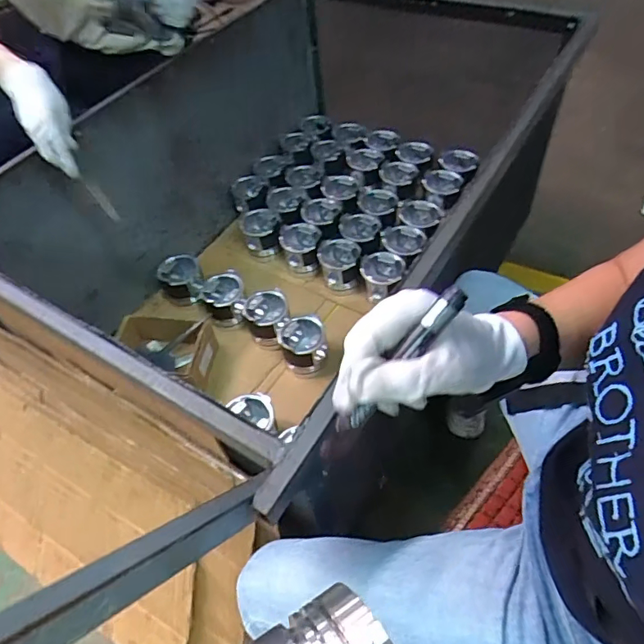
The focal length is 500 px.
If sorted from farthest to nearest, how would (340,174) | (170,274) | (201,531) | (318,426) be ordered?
(340,174) > (170,274) > (318,426) > (201,531)

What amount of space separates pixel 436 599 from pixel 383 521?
47.5 centimetres

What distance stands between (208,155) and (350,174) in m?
0.423

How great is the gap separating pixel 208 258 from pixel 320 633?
3.480 feet

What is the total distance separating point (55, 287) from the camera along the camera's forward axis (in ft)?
3.251

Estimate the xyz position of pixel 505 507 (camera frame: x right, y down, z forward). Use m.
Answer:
(0.233, 0.235, 0.627)

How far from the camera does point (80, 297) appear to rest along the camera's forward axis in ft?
3.435

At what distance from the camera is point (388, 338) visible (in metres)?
0.308

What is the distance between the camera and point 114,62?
1.057 m

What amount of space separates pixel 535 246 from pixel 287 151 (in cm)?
73.1

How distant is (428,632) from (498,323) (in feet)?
1.095

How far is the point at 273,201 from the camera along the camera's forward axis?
1.272 m

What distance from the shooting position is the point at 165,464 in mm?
757

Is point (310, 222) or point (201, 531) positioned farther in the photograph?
point (310, 222)

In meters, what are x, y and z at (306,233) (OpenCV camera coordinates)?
(-0.037, -0.215, 1.201)

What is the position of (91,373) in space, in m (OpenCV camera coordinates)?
(-0.364, 0.081, 0.783)

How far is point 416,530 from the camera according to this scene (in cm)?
97.6

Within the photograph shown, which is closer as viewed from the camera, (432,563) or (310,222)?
(432,563)

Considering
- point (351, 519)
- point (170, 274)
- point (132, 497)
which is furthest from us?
point (170, 274)

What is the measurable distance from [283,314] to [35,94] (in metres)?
0.580

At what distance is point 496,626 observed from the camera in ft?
1.529

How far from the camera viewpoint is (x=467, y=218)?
2.230ft

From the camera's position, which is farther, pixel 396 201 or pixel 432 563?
pixel 396 201
